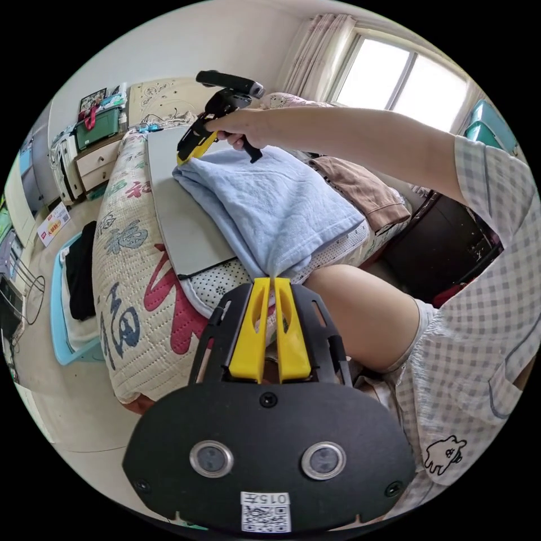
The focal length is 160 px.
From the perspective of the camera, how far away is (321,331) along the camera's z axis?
0.078 meters

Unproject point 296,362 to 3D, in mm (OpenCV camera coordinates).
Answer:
(11, 39, 64)

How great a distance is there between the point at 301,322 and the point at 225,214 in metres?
0.248

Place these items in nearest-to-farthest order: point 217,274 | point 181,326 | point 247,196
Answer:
point 181,326
point 217,274
point 247,196

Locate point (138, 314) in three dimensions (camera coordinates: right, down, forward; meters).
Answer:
(-0.171, 0.050, 0.155)

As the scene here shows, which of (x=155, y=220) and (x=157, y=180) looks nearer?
(x=155, y=220)

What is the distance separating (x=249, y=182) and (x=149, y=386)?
39.9 cm

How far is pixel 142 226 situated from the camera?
239 millimetres

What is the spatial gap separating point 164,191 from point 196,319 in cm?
32.2

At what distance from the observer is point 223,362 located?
2.46 inches

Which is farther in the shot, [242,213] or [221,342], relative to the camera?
[242,213]

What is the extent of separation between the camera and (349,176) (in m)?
0.565

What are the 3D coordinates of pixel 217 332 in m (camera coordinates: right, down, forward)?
(-0.029, 0.030, 0.077)

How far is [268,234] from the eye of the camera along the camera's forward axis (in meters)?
0.245

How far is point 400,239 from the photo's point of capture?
3.335 ft

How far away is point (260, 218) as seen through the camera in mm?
256

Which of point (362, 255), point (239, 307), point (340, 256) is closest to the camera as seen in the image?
point (239, 307)

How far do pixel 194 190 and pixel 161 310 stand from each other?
270 mm

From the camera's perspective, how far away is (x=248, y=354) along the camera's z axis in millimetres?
68

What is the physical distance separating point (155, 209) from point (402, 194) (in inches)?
80.14

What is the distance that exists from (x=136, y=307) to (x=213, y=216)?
19.5 cm

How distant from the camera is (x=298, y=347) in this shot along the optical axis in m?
0.071

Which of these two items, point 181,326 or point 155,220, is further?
point 155,220
